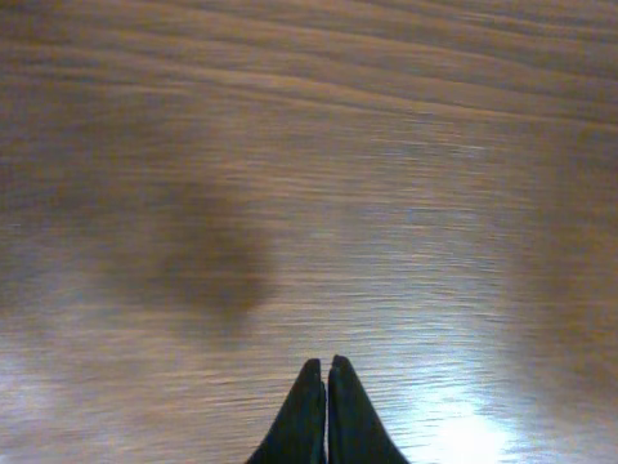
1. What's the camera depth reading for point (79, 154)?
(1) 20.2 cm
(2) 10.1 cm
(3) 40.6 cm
2
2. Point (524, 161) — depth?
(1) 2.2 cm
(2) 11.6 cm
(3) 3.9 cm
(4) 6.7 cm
2
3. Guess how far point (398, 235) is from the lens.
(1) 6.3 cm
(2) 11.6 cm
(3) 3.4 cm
2
